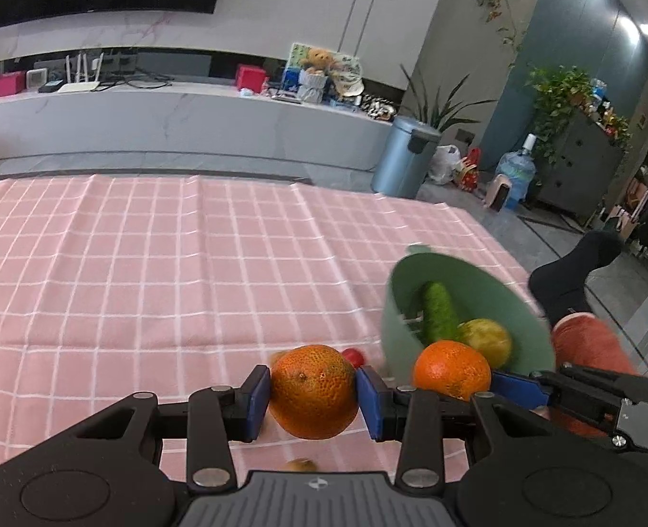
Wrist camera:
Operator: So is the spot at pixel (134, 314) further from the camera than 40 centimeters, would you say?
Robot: no
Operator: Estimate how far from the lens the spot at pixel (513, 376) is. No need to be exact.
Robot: 18 centimeters
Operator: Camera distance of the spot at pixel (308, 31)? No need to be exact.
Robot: 159 centimeters
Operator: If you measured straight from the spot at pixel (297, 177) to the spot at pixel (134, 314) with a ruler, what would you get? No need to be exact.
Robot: 145 centimeters
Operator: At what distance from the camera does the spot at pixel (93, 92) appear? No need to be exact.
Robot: 121 centimeters
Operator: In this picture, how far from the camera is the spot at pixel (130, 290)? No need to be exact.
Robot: 33 centimeters
